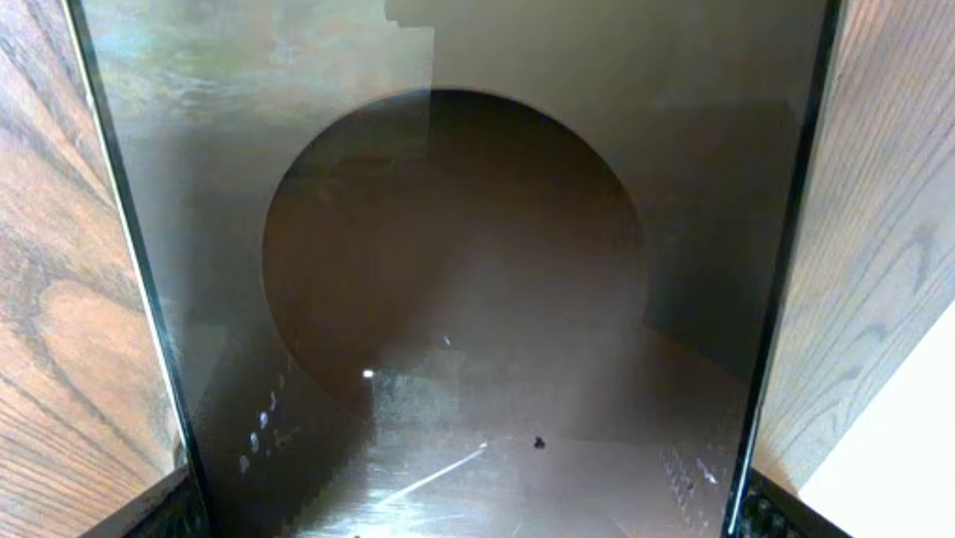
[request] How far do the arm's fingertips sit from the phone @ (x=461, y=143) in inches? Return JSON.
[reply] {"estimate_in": 2.2}
